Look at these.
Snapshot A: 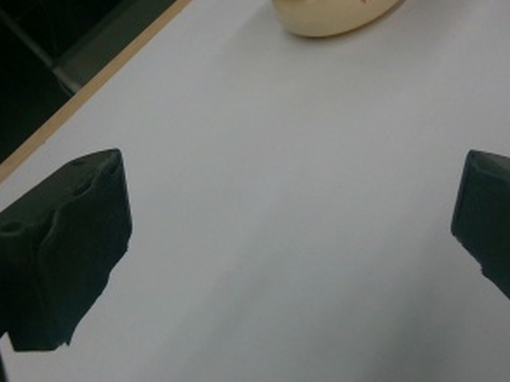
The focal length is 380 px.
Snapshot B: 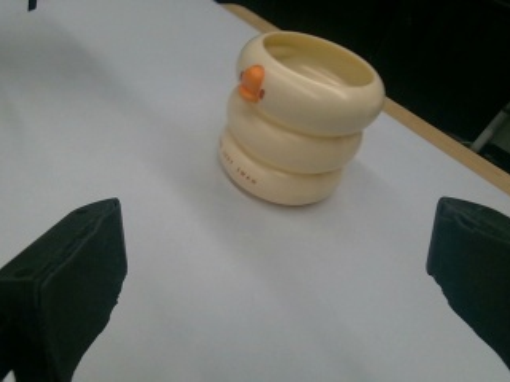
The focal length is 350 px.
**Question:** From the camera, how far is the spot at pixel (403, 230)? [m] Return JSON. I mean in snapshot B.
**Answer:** {"estimate_m": 0.284}

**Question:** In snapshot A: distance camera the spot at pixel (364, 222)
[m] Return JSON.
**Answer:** {"estimate_m": 0.164}

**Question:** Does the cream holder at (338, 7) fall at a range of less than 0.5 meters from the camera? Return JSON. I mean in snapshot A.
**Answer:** {"estimate": true}

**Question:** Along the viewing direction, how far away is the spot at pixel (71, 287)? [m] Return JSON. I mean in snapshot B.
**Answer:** {"estimate_m": 0.065}

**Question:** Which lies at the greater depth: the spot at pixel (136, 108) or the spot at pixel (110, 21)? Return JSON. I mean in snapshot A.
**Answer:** {"estimate": "spot at pixel (110, 21)"}

